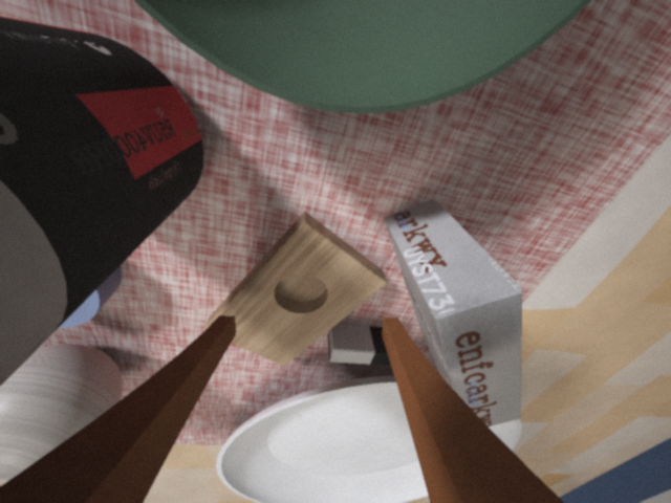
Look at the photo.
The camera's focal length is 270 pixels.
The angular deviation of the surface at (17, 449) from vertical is 54 deg.
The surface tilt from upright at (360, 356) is 88 deg.
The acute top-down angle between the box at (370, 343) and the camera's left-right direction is 12 deg.
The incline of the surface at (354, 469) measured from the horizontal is 1 deg.
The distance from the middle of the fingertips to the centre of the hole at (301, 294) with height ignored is 0.005 m.
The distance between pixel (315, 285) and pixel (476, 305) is 0.097 m.
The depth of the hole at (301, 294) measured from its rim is 0.010 m.
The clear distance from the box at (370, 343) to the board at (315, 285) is 0.005 m.
